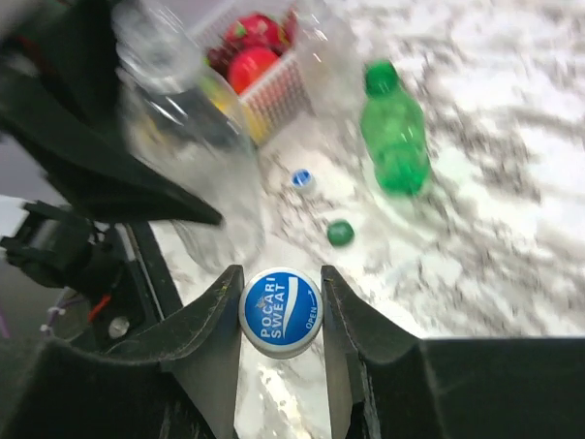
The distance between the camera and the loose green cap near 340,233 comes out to 16.8 in.
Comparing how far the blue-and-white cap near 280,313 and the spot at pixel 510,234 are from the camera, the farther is the spot at pixel 510,234.
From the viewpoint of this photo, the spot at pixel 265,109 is 21.0 in away.
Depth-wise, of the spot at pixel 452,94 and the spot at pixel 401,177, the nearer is the spot at pixel 401,177.
